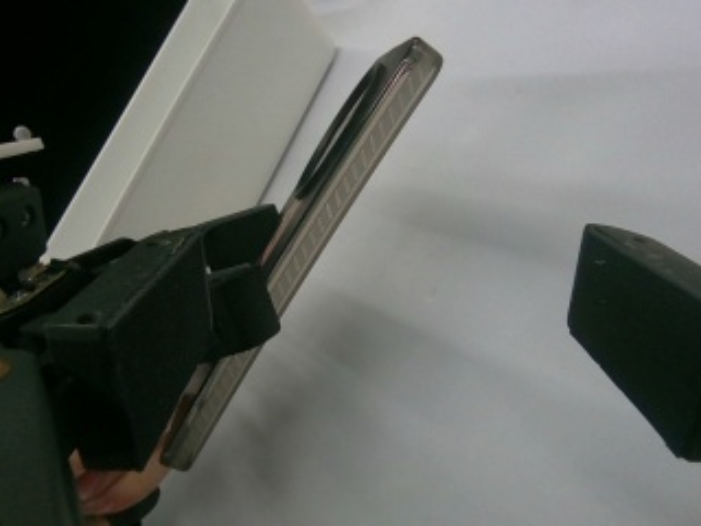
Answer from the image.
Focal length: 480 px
Q1. Which has the larger distance to the camera, point (572,474) or point (511,88)?
A1. point (511,88)

Q2. How far does the camera sit from point (42,233), in centimetres? Number only.
A2. 19.6

Q3. Depth to point (458,483), please. Measure in centimetres. Number only.
A3. 19.0

Q4. I need the actual distance from point (458,483) to point (161,134), not the on-screen one. Measure in centimetres. Number only.
A4. 26.3

Q5. Could you check which is nearer to the camera, point (336,496) or point (314,29)?
A5. point (336,496)

Q6. Find the depth of point (161,134). Measure in centimetres. Number only.
A6. 30.4

Q7. Report the point-to-point distance between point (511,88) and point (42,233). Measure in centimetres. Number only.
A7. 23.8

Q8. how far apart point (572,474) and point (336,496)
Measure in centimetres. Number only.
A8. 11.0

